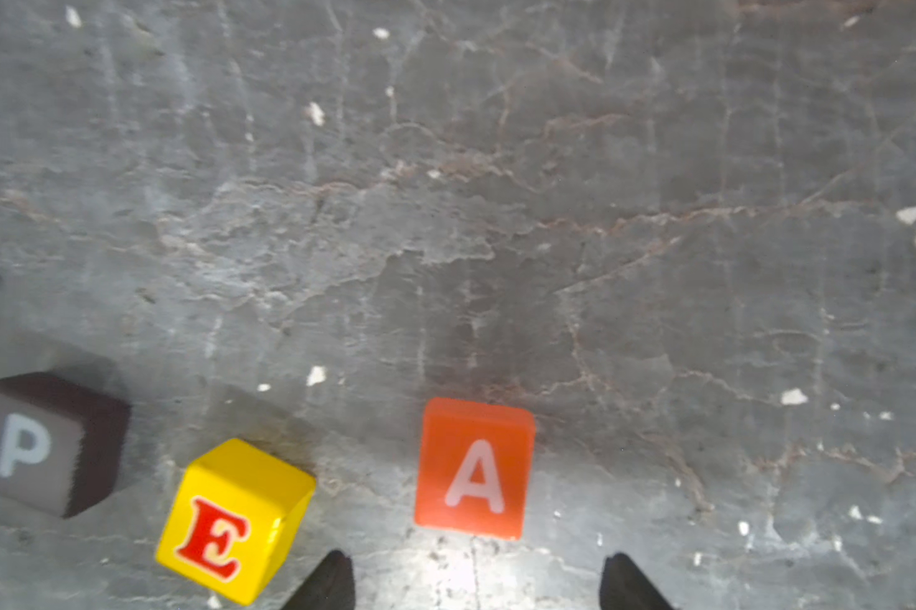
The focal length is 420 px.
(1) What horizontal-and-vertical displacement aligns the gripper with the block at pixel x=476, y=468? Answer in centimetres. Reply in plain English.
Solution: Lining up the fingers on the block at pixel x=476, y=468 means moving them 0.2 centimetres left and 1.3 centimetres up.
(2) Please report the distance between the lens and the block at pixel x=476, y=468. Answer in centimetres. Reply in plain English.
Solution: Looking through the camera, the block at pixel x=476, y=468 is about 10.4 centimetres away.
